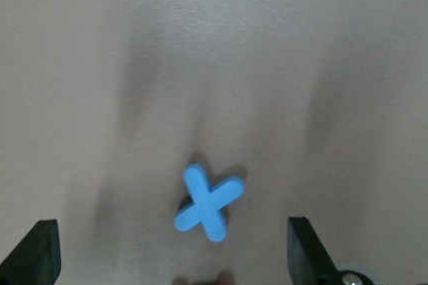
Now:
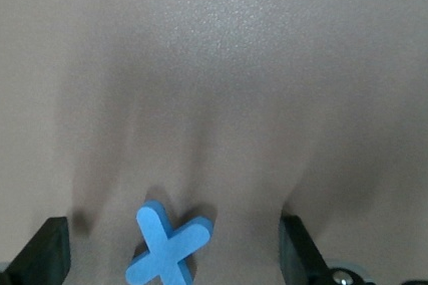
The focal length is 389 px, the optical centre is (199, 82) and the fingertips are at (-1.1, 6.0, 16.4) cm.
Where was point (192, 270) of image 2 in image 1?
[227, 217]
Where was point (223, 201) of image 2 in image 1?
[252, 163]
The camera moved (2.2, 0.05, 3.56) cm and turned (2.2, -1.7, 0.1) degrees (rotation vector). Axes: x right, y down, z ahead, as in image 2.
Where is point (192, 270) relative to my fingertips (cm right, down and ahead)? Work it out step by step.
Match in image 1: (227, 217)
Lens distortion: small
Corrected for the turn = (227, 217) rotated by (-2.2, 1.7, -0.1) degrees = (239, 234)
Disparity in x = 239 - 192 = 47 px
Pixels from centre = 239 - 199 = 40 px
Depth = (focal length * move right - pixels from centre * move ahead) / disparity = (389 * 2.2 - 40 * 3.56) / 47 = (855.8 - 142.4) / 47 = 713.4 / 47 = 15.2 cm
Right of the camera = (x - centre x) * depth / focal length = (192 - 199) * 15.2 / 389 = -0.3 cm
Down from the camera = (y - centre y) * depth / focal length = (270 - 82) * 15.2 / 389 = 7.3 cm
From the fingertips = (right, down, depth) - fingertips = (-0.3, 7.3, 15.2) - (-1.1, 6.0, 16.4) = (0.8, 1.3, -1.2) cm
Would closing now pinch that exact spot? maybe
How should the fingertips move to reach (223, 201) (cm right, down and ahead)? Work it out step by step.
Match in image 1: (252, 163)
Lens distortion: small
Corrected for the turn = (252, 163) rotated by (-2.2, 1.7, -0.1) degrees = (264, 179)
Disparity in x = 264 - 223 = 41 px
Pixels from centre = 264 - 199 = 65 px
Depth = (focal length * move right - pixels from centre * move ahead) / disparity = (389 * 2.2 - 65 * 3.56) / 41 = (855.8 - 231.4) / 41 = 624.4 / 41 = 15.2 cm
Right of the camera = (x - centre x) * depth / focal length = (223 - 199) * 15.2 / 389 = 0.9 cm
Down from the camera = (y - centre y) * depth / focal length = (201 - 82) * 15.2 / 389 = 4.6 cm
From the fingertips = (right, down, depth) - fingertips = (0.9, 4.6, 15.2) - (-1.1, 6.0, 16.4) = (2.0, -1.4, -1.2) cm
Would closing now pinch that exact spot? maybe
